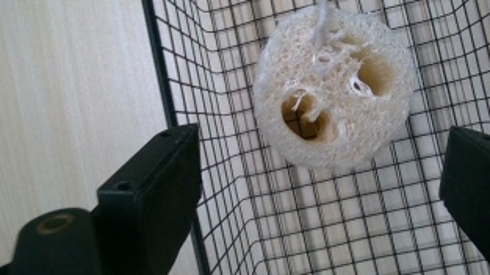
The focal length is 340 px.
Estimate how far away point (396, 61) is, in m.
0.124
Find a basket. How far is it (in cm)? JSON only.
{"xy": [313, 238], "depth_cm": 20.7}
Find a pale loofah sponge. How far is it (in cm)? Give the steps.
Location: (335, 85)
Opposite edges: (307, 166), (357, 15)
Span in pixels = sqrt((357 - 307)^2 + (166 - 15)^2) = 159 px
Real span ≈ 5.8 cm
Depth = focal length * real span / span in pixels = 340 * 5.8 / 159 = 12.4 cm
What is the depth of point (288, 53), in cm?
12.2
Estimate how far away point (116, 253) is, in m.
0.067
